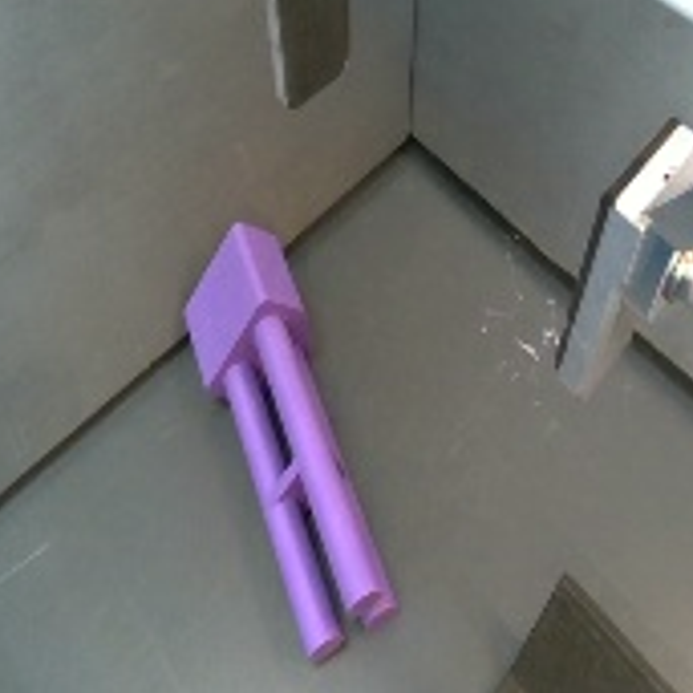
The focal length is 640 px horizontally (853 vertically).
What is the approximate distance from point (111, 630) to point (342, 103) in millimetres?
246

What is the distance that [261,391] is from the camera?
0.318m

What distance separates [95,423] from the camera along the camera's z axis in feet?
1.100

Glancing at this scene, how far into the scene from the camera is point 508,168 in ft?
1.201

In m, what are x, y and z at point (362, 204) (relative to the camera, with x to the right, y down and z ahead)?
(0.010, -0.066, 0.392)

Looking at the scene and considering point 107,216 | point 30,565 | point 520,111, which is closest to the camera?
point 30,565

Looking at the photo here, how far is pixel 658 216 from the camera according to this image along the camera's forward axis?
0.330ft

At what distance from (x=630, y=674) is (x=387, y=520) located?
11.6 centimetres

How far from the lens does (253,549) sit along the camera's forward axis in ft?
0.984

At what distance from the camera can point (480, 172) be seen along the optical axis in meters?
0.377

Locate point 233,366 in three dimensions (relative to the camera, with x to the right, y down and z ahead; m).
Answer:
(-0.054, 0.007, 0.311)

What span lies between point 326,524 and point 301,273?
141 millimetres

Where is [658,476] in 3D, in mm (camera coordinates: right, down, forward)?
(153, 48, 300)

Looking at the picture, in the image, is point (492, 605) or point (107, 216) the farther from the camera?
point (107, 216)

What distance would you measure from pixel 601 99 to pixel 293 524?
0.234m

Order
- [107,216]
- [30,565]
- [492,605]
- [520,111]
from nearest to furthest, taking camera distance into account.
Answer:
[492,605]
[30,565]
[107,216]
[520,111]

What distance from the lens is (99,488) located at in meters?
0.320

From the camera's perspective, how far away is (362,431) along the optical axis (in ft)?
1.059

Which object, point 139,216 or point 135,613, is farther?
point 139,216

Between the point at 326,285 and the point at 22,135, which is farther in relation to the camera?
the point at 326,285

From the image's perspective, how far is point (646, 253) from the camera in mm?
107

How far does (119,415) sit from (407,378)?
0.149 meters

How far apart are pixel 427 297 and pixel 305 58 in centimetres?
22.2
